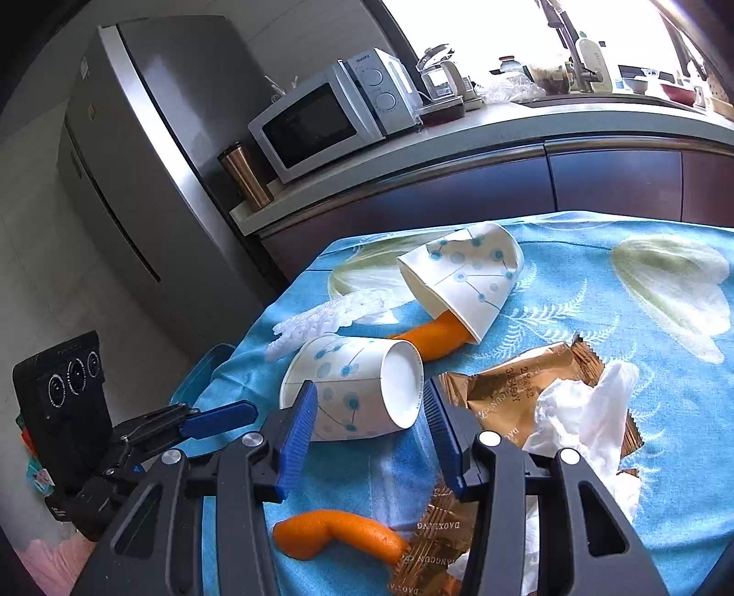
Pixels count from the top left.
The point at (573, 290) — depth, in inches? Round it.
roughly 7 in

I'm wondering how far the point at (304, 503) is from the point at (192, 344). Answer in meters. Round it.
roughly 1.33 m

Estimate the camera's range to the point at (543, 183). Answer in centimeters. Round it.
roughly 40 cm

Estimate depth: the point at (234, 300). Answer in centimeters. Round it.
roughly 80 cm

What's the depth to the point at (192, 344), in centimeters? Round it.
roughly 119 cm

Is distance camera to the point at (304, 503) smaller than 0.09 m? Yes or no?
no

